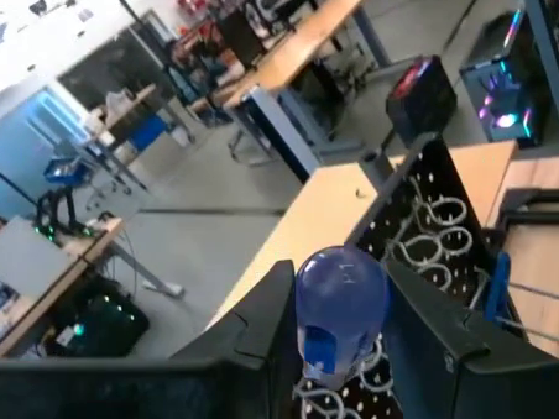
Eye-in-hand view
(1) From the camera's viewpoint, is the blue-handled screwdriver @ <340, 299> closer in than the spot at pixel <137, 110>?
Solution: yes
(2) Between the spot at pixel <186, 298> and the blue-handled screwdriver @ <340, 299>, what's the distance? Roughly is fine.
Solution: Best guess: 3.2 m.
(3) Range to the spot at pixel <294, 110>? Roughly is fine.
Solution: Estimated at 3.1 m.
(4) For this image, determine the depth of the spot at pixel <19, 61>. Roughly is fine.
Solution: The camera is 4.6 m from the spot at pixel <19, 61>.
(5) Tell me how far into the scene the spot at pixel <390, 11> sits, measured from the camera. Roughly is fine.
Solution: 5.2 m.
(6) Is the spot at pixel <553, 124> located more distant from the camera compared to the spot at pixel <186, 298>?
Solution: no
